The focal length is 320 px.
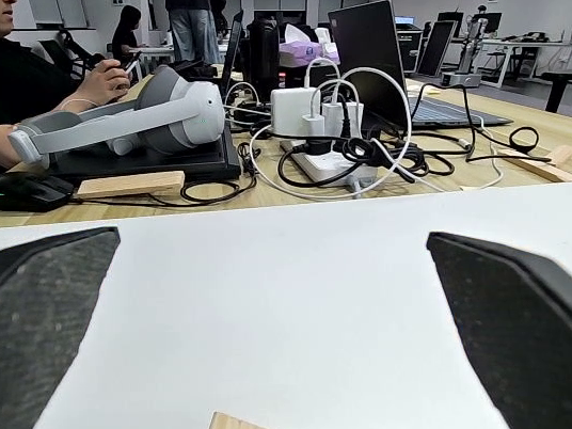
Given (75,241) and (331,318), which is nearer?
(75,241)

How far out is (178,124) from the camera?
0.421 metres

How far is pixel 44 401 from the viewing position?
60mm

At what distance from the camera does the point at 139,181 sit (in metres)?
0.389

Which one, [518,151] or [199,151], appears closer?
[199,151]

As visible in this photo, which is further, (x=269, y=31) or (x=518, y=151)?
(x=269, y=31)

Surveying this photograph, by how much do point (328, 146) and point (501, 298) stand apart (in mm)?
423

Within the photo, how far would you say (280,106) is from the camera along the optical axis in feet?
1.637

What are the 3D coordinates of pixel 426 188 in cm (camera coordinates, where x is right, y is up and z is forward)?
(19.0, 3.5, 44.7)

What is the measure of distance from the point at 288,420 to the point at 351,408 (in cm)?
3.5

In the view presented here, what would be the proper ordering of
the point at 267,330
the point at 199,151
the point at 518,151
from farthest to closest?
1. the point at 518,151
2. the point at 199,151
3. the point at 267,330

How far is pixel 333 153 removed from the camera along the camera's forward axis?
0.483m

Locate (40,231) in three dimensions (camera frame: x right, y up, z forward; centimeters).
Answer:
(-25.0, -1.7, 31.9)

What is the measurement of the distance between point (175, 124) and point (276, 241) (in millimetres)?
225

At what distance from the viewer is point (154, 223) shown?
33.3 cm

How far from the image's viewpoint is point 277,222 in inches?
13.48

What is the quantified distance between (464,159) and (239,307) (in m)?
0.492

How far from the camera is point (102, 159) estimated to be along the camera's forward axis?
44.7cm

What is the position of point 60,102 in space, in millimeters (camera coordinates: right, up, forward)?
(-549, 270, 779)

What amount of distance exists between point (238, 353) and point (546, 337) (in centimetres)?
17.5

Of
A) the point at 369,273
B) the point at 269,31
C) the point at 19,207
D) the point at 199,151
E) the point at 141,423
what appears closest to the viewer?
the point at 141,423

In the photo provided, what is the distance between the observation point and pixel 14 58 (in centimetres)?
74.2

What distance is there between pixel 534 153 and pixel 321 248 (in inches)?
20.16
